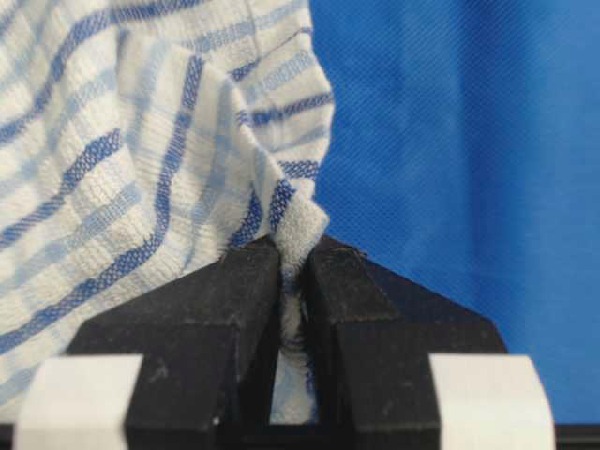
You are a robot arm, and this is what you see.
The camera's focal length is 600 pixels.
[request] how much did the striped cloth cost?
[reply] i can't tell what it cost from the photo.
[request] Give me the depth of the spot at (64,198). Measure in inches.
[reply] ~6.4 inches
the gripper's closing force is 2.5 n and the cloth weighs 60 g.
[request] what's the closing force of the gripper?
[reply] the gripper's closing force is 2.5 n.
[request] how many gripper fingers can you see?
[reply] two fingers
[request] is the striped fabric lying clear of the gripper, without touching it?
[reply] no, part of it is pinched between the gripper's fingers.
